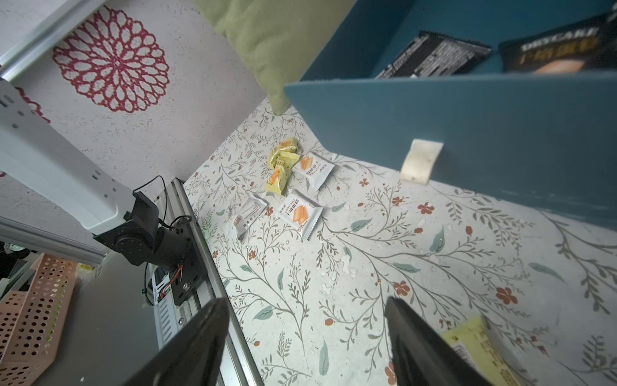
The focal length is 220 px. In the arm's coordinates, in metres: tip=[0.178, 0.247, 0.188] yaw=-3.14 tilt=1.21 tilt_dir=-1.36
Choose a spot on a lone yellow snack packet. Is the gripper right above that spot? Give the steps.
Lone yellow snack packet: pixel (481, 351)
Spot straight below the gripper: (392, 353)
Error right in the image ~ 0.073 m
Error up in the image ~ -0.002 m
Image right, in the arm's axes = (cos(yaw), sin(yaw)) = (cos(-3.14), sin(-3.14)) = (-1.000, -0.002)
Image up, in the arm's axes = (-sin(yaw), cos(yaw)) = (0.002, -1.000)
Move = error right * image right + error up * image up = 0.073 * (-1.000, -0.002) + (-0.002) * (0.002, -1.000) = (-0.073, 0.002) m
Goal = tip + move = (0.178, 0.247) + (-0.073, 0.002) = (0.105, 0.249) m
Length of the move = sqrt((-0.073)**2 + 0.002**2) = 0.073 m
Lined up (within 0.02 m)? 0.073 >= 0.02, so no
